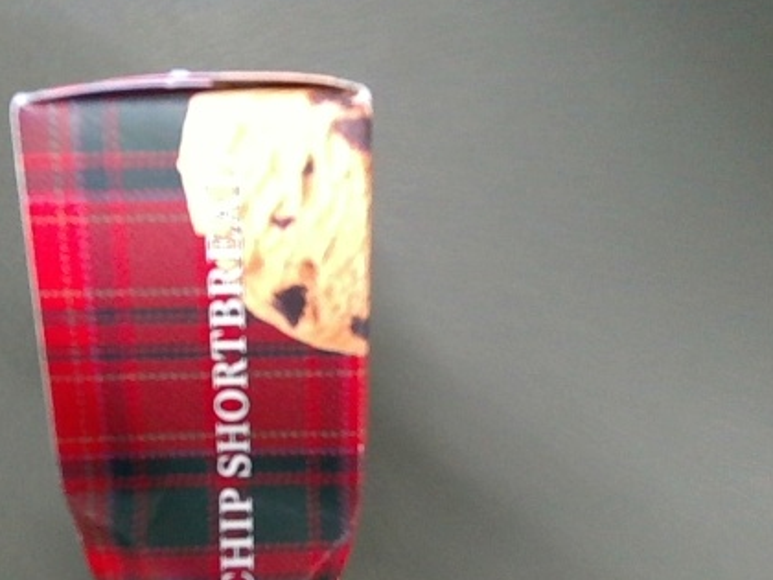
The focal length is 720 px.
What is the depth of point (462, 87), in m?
0.227
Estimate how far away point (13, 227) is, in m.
0.235
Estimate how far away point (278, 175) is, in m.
0.075
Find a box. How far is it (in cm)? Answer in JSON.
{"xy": [208, 461], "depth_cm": 8.0}
